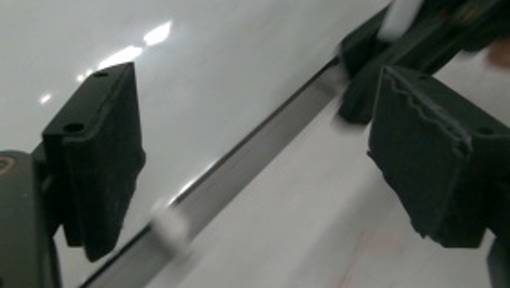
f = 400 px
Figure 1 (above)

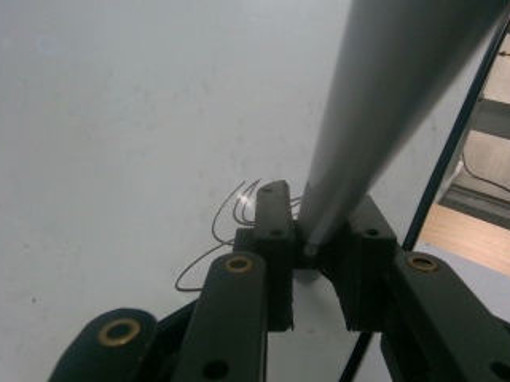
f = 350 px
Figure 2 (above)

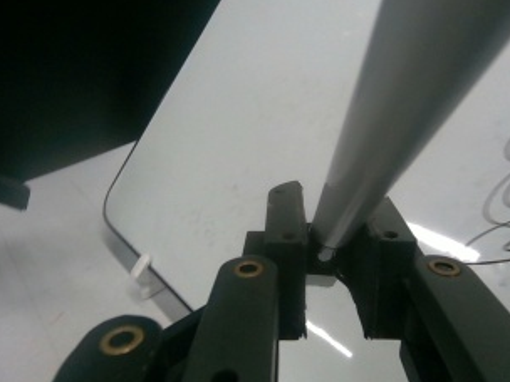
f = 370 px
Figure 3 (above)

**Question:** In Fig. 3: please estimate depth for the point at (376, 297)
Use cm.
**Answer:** 7.4

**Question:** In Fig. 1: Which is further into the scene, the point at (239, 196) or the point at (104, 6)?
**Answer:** point at (239, 196)

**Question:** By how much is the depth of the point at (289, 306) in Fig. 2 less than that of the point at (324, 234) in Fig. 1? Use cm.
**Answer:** 15.2

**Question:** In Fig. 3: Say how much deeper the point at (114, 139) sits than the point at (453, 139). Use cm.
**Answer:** 39.9

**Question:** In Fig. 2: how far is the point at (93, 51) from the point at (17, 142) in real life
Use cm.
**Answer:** 7.3

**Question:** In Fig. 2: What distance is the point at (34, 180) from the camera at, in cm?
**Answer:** 20.4

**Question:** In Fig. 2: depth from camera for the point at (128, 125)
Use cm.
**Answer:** 18.7

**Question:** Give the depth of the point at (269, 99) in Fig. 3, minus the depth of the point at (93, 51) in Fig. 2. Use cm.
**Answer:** 6.8

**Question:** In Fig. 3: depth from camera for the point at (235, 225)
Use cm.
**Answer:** 26.6

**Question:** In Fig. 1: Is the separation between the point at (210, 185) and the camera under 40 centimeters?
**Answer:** Yes.

